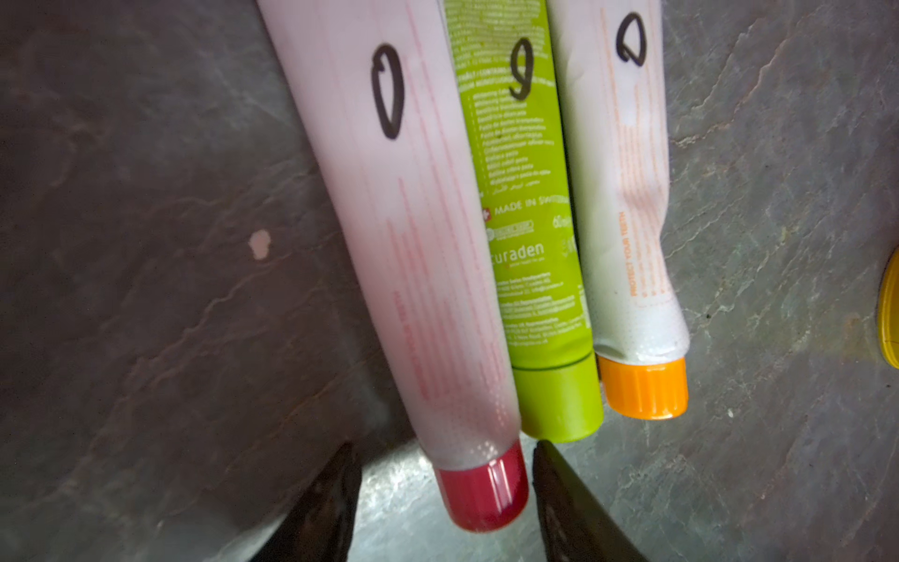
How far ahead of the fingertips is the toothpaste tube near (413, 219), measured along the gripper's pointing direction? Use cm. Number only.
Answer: 1.6
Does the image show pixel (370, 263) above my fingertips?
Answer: yes
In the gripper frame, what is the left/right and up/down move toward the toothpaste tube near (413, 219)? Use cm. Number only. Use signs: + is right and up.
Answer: -0.9, 6.4
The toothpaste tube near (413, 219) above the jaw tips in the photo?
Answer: yes
